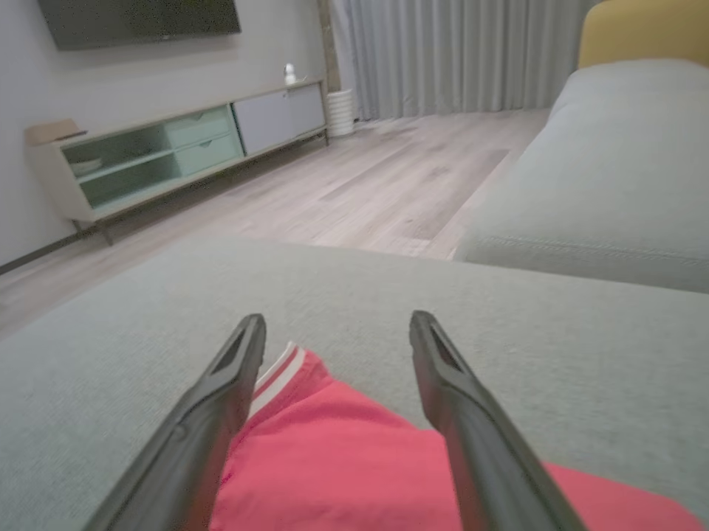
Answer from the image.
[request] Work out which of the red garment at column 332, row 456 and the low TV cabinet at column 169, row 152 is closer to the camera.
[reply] The red garment
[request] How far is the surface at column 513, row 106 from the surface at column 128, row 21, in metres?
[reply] Approx. 2.90 m
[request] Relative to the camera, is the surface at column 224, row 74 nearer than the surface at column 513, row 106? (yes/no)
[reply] Yes
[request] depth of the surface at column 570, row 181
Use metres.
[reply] Approx. 0.58 m
